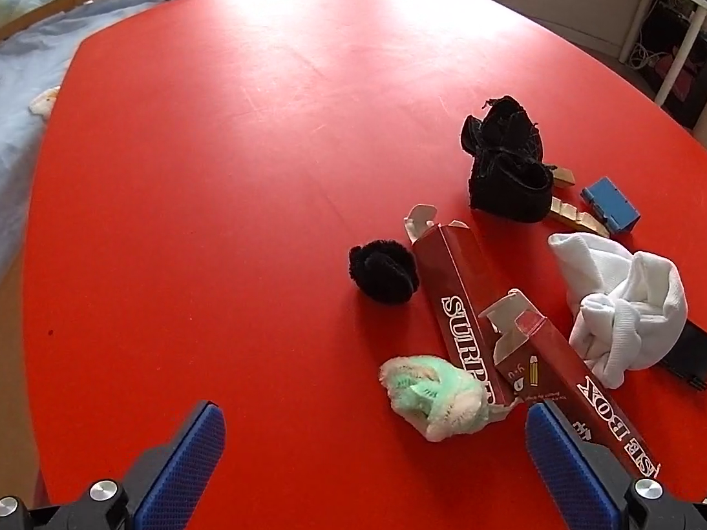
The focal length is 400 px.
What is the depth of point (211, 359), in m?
0.143
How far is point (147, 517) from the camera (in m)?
0.062
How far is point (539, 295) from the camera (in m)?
0.166
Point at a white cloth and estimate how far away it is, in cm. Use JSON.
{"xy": [628, 304], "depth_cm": 11.7}
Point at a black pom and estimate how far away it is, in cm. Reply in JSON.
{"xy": [384, 272], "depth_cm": 14.0}
